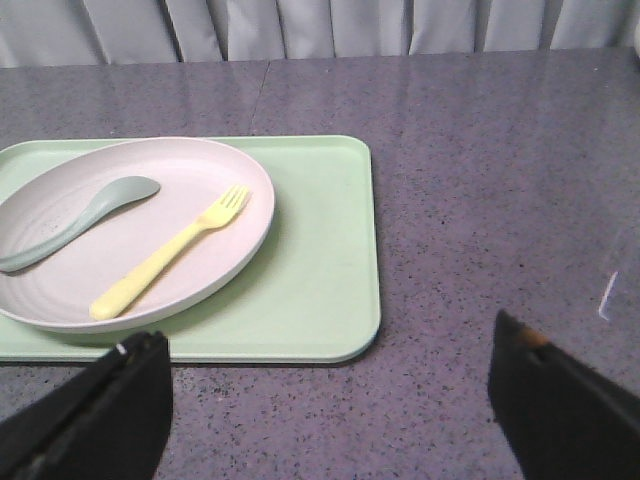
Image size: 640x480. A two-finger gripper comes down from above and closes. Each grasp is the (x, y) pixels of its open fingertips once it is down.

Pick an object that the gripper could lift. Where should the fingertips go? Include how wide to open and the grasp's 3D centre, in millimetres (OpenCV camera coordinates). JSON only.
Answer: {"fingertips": [[354, 223], [386, 222]], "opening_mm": 27, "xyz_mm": [44, -4, 404]}

